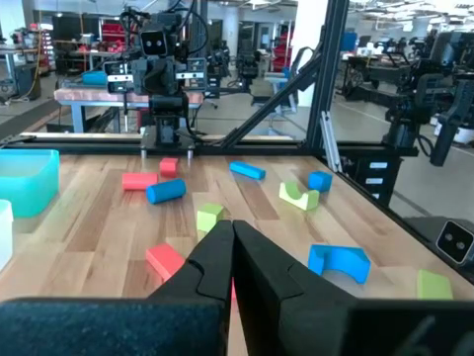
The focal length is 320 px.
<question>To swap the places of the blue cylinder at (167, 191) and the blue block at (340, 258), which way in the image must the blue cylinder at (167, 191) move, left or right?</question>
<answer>Right</answer>
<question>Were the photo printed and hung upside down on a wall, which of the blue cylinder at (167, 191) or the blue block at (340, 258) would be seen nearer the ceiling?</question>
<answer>The blue block</answer>
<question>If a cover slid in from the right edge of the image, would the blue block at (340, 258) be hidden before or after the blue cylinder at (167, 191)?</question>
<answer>Before</answer>
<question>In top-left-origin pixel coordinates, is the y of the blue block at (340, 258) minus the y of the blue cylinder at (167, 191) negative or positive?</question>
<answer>Positive</answer>
